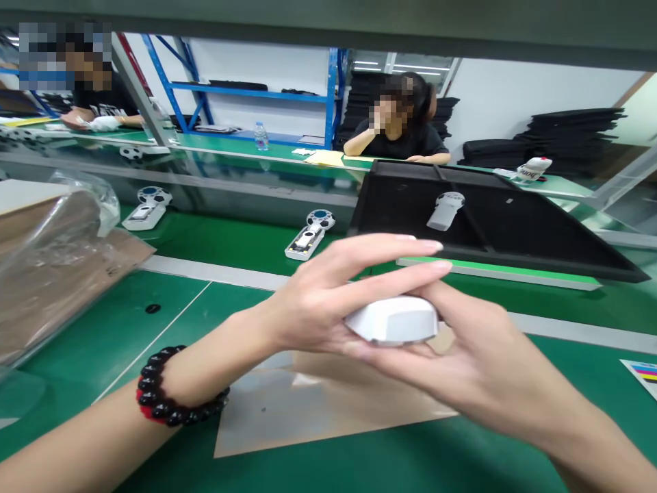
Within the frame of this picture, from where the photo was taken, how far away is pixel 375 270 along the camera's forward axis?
0.401 meters

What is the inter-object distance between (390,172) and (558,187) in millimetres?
856

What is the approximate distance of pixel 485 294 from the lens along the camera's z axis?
1.281 feet

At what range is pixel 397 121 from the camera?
0.992 metres

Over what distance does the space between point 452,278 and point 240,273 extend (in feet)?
1.277

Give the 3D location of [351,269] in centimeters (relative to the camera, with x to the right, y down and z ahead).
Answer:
(1.4, 1.7, 11.9)

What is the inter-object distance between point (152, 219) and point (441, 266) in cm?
60.3

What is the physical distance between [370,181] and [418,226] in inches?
11.50

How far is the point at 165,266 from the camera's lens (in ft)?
1.281

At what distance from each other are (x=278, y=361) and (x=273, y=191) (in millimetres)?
626

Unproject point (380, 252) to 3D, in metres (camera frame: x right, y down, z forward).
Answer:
(0.029, 0.005, 0.117)

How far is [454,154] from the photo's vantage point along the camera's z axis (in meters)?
2.695

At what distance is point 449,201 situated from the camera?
0.505 metres

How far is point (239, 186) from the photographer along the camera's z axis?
2.349 feet

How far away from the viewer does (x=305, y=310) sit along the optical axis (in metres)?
0.118

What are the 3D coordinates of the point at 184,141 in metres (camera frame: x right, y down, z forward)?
(-2.277, -2.204, 3.436)

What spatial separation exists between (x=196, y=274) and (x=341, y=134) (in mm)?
2981

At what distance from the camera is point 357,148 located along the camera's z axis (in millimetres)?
1131
